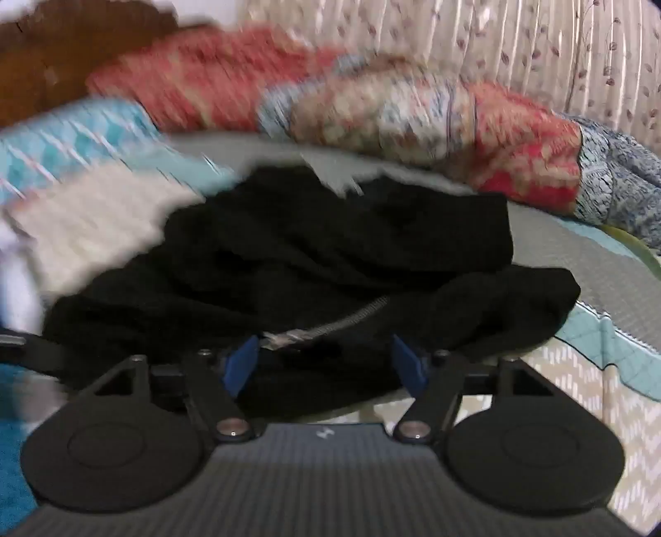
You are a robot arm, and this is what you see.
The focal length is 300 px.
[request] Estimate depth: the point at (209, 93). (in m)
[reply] 0.691
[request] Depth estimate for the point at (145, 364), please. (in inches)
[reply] 3.1
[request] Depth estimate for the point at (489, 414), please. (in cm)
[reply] 5.6
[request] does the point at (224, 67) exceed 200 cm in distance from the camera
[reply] no
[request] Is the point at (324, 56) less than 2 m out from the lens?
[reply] yes
